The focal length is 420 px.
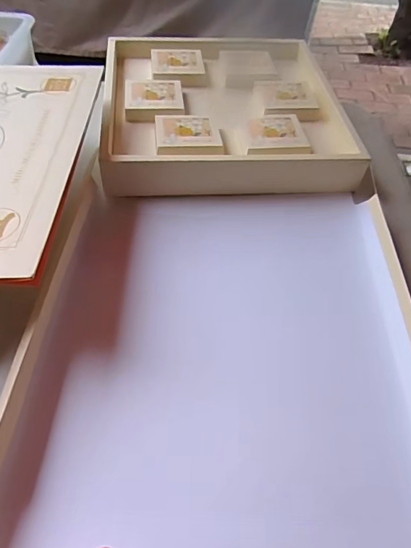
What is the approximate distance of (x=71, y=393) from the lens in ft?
1.275

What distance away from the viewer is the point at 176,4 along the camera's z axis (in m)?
2.004

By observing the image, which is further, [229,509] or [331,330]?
[331,330]

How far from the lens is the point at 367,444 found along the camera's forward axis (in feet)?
1.312

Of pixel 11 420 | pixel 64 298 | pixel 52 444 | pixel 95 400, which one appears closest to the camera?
pixel 11 420

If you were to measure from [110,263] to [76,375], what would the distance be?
0.487 ft

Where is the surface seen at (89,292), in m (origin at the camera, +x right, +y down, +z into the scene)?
(-0.130, 0.021, 0.465)

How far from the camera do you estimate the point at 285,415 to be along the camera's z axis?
443 millimetres

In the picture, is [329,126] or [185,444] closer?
[185,444]

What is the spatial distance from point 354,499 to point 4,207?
1.391 feet

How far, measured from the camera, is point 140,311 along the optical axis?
46.7 cm

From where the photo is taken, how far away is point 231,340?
0.480 metres

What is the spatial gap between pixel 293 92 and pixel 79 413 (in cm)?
55.7

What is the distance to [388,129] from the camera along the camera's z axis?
2196 mm

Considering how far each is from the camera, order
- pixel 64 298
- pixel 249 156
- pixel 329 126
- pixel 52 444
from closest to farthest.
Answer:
1. pixel 52 444
2. pixel 64 298
3. pixel 249 156
4. pixel 329 126

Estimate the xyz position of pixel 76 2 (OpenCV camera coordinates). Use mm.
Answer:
(-628, -1320, 2027)

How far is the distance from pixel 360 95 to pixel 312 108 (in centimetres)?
203.3

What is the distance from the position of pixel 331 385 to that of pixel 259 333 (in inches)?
3.82

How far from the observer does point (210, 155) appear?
0.552m

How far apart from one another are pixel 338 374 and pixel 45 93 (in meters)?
0.476

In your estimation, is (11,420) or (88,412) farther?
(88,412)

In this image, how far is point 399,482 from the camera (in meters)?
0.371

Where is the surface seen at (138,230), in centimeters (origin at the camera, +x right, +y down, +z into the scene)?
(-8.6, -5.6, 53.7)
